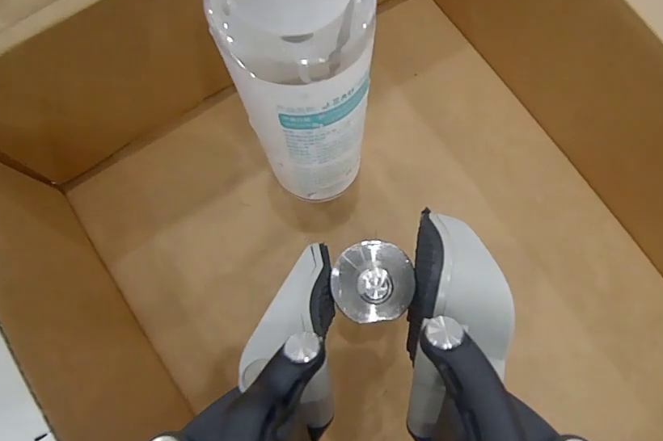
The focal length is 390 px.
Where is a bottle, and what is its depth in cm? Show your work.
Pixel: (295, 52)
Edge pixels: (206, 18), (375, 18)
Span in the image = 375 - 206 = 169 px
True span ~ 3.9 cm
Depth = focal length * true span / span in the image = 390 * 3.9 / 169 = 9.0 cm
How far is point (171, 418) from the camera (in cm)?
13.6
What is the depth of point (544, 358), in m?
0.17
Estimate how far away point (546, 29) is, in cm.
15.8
